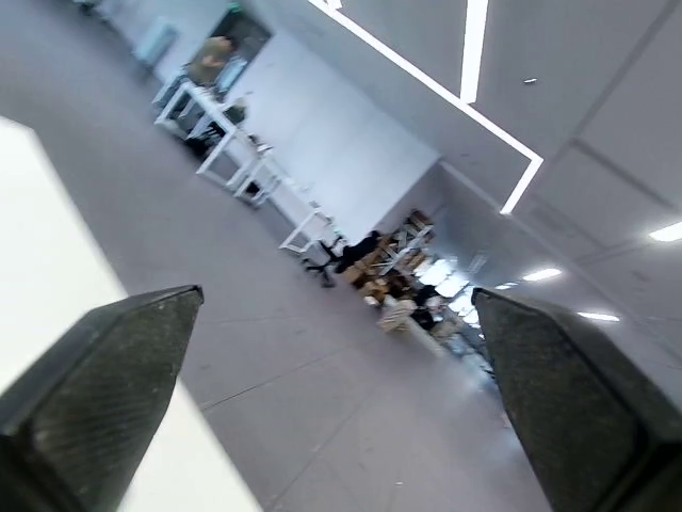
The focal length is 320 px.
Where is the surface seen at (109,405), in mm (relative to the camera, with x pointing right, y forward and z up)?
(-45, 63, -26)

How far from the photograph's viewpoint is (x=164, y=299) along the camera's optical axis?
3.15 inches

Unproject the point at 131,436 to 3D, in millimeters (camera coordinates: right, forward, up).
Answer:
(-45, 70, -35)

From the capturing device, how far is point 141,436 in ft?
0.240

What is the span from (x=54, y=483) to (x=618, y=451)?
9.2 cm

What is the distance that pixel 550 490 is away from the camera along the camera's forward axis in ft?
0.213

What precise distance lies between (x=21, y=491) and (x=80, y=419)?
0.012m

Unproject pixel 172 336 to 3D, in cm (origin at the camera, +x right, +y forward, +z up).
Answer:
(-4.3, 8.4, -1.6)

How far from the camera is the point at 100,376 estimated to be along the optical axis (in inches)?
2.40

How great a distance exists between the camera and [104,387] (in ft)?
0.203

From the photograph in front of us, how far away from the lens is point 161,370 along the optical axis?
3.15 inches

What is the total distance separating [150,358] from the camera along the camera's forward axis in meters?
0.075

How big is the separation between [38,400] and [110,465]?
0.022 meters

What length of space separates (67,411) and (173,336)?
0.100ft

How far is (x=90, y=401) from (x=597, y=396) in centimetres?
9.1

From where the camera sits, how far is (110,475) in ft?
0.209

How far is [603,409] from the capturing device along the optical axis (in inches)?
2.15
